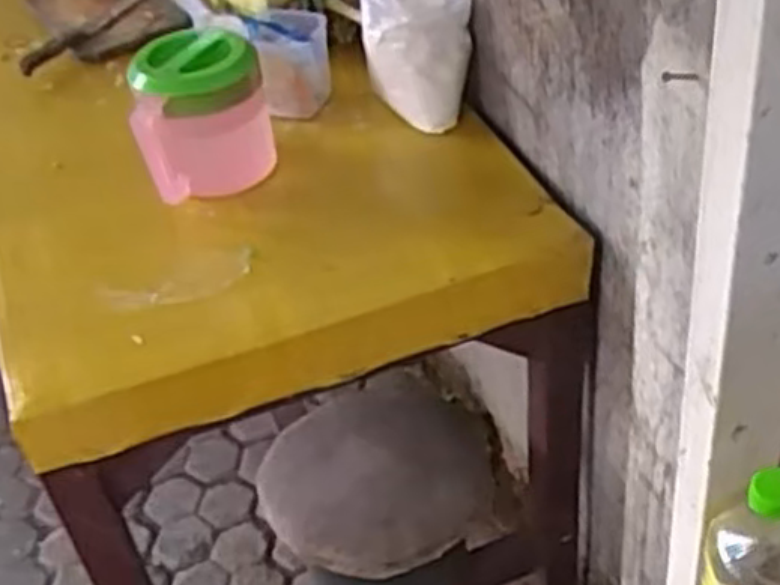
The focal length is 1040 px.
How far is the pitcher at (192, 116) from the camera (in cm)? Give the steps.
Edges: (180, 29), (217, 198)
Actual size: about 19.1 cm
Apparent size = sqrt((217 - 180)^2 + (198 - 29)^2) = 173 px
Depth = focal length * actual size / apparent size = 1040 * 19.1 / 173 = 114.8 cm
